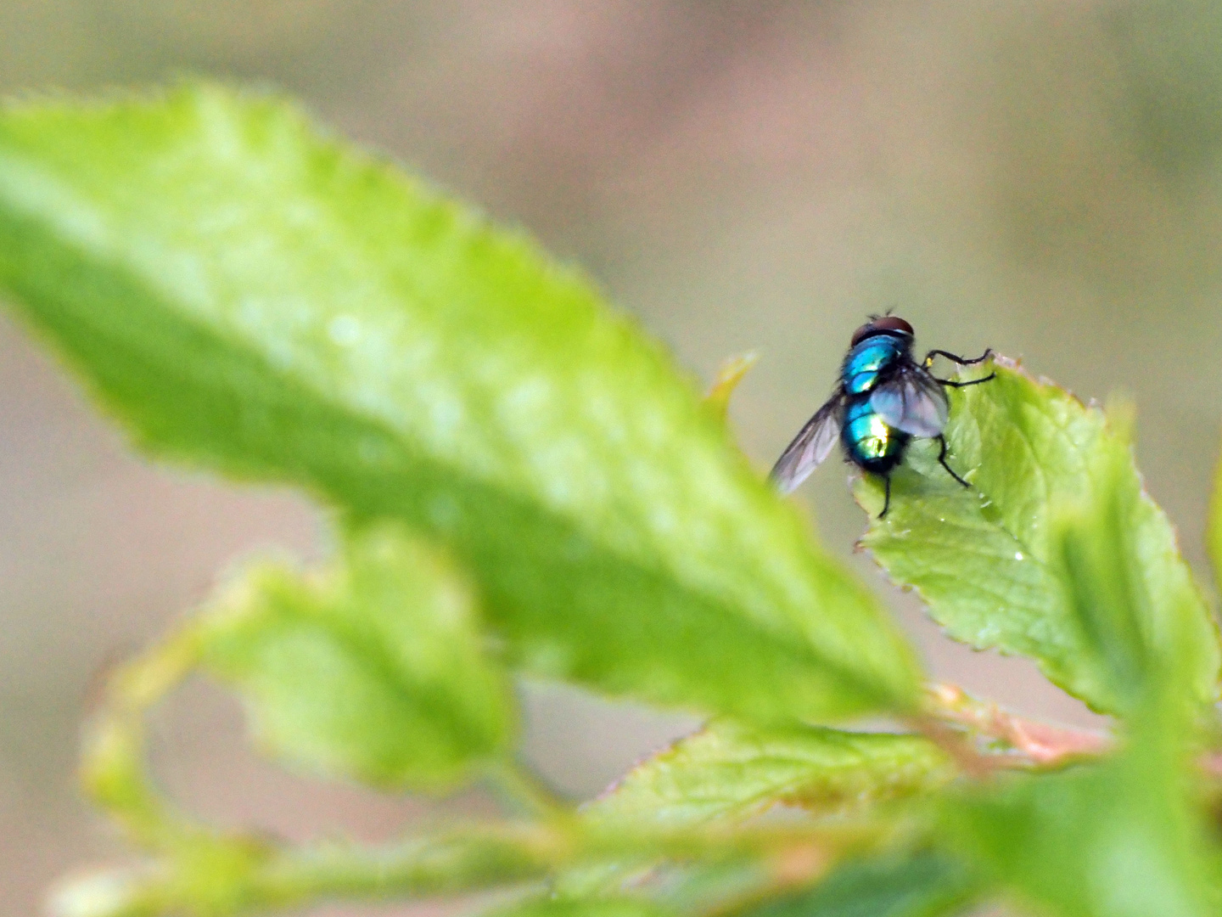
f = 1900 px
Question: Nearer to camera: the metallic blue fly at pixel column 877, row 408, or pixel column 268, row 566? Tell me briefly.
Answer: That's pixel column 268, row 566.

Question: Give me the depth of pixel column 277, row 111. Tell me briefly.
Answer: Around 0.054 meters.

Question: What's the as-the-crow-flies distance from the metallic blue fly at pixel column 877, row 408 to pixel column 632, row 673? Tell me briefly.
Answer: approx 0.043 meters

